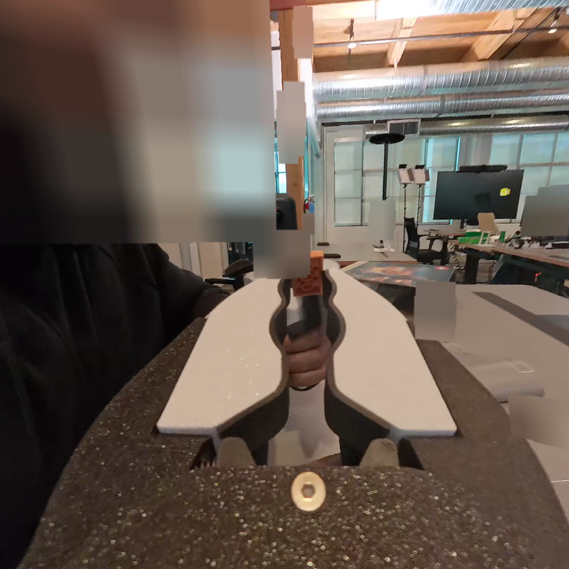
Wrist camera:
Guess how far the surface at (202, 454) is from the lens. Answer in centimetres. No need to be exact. 6 centimetres, roughly.
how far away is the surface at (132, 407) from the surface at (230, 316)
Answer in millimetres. That's roughly 37 millimetres.
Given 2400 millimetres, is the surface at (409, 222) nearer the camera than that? no
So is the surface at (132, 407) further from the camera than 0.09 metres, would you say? no
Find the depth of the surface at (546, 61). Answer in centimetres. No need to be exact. 359 centimetres or so.
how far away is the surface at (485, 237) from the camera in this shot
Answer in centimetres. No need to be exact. 321 centimetres.
